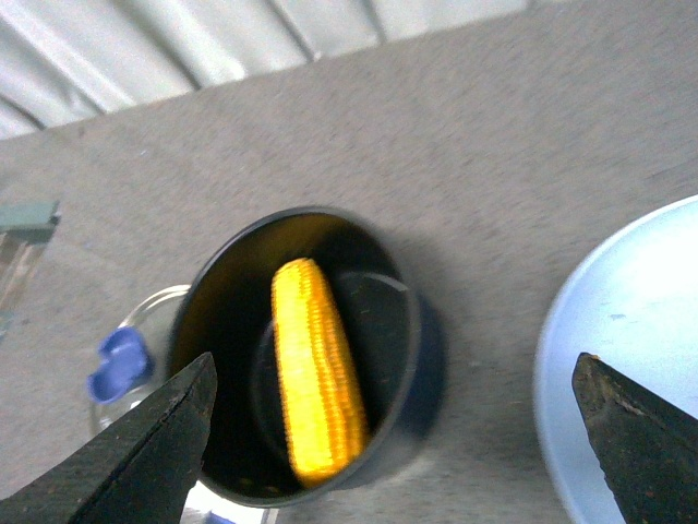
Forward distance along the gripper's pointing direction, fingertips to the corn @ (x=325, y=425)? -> ~3.6 inches.
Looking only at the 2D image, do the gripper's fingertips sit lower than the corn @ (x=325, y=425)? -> No.
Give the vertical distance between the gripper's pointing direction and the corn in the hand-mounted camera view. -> 5.1 inches down.
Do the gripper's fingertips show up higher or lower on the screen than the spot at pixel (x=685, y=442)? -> Higher.
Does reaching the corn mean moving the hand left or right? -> Left.
